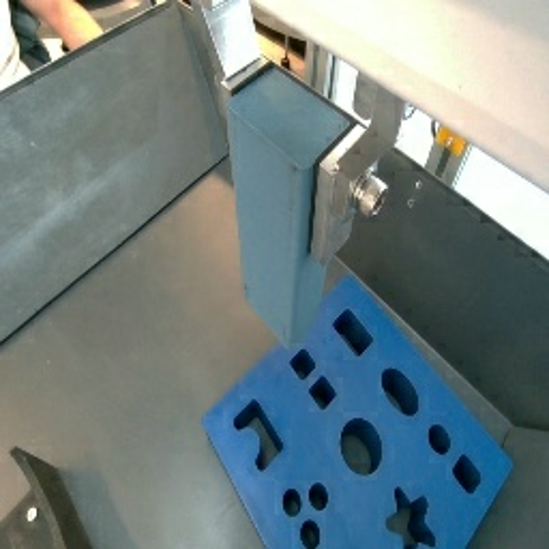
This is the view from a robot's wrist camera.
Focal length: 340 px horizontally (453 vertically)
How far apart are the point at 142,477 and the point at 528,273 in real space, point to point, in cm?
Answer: The distance is about 44.7 centimeters.
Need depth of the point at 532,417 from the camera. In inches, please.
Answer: About 14.9 inches.
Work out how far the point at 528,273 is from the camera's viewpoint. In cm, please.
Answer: 33.7 centimeters from the camera.
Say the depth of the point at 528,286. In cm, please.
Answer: Looks like 34.1 centimeters.
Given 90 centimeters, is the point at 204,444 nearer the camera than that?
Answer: yes
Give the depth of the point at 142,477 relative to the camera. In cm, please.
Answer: 38.0 centimeters.
